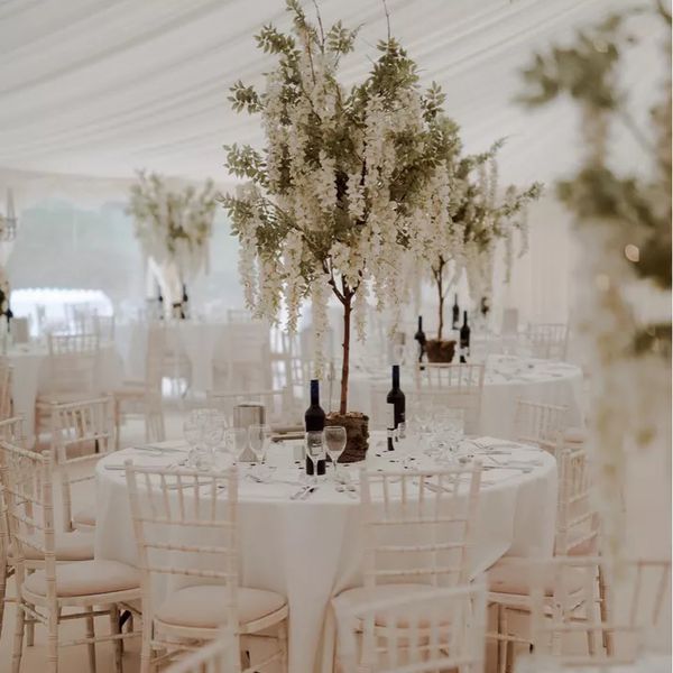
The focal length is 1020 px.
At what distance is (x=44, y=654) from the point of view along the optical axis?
4352 mm

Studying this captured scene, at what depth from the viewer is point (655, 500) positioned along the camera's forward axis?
6531 millimetres

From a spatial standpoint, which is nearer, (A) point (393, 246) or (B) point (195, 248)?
(A) point (393, 246)

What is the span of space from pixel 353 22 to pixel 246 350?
483cm

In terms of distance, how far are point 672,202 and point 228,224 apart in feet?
45.4

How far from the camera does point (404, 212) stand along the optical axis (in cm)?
402

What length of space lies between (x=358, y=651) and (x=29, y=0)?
4282mm

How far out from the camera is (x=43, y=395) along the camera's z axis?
8680 millimetres

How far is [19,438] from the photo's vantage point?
13.9 ft

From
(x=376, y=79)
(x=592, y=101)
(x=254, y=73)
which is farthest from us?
(x=254, y=73)

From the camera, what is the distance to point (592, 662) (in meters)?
1.90

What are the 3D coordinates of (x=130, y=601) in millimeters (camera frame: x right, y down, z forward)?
(-764, 984, 3797)

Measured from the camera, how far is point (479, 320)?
9125 mm

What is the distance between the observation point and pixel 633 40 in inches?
62.9

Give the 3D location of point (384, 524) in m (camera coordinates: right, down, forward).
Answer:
(0.15, 0.58, 3.17)

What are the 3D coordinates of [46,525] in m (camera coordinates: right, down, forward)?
(-1.00, 0.65, 3.53)

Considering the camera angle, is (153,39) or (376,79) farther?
(153,39)

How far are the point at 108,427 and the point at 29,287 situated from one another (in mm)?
8405

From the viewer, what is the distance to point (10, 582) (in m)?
5.23

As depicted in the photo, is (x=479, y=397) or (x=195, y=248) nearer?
(x=479, y=397)

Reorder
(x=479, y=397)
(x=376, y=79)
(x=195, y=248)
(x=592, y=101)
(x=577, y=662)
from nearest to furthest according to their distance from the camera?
(x=592, y=101)
(x=577, y=662)
(x=376, y=79)
(x=479, y=397)
(x=195, y=248)

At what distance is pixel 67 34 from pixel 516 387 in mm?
3652

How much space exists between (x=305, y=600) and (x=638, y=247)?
2.19 metres
